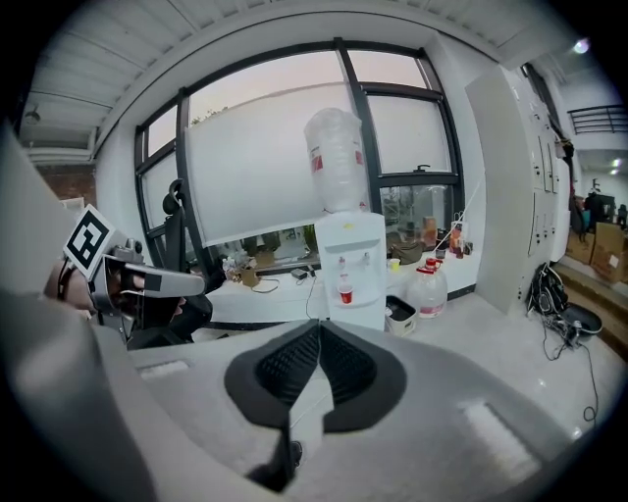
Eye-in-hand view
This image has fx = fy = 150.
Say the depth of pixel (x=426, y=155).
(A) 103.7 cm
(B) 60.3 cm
A
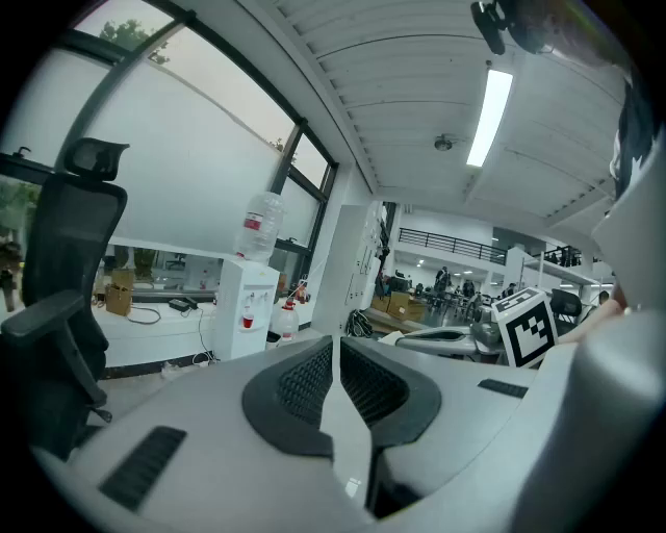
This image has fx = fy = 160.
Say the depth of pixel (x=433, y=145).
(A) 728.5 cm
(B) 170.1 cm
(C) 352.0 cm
B
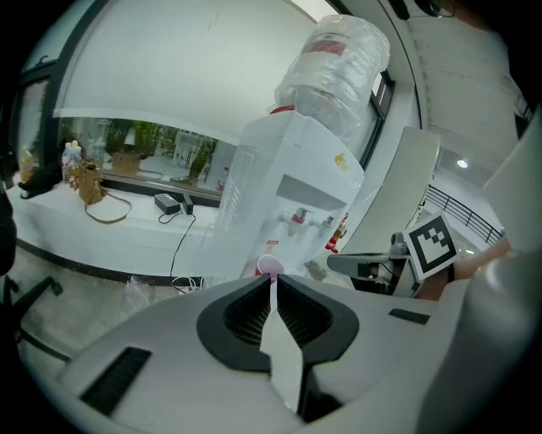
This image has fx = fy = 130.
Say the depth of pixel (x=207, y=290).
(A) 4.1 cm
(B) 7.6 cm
B
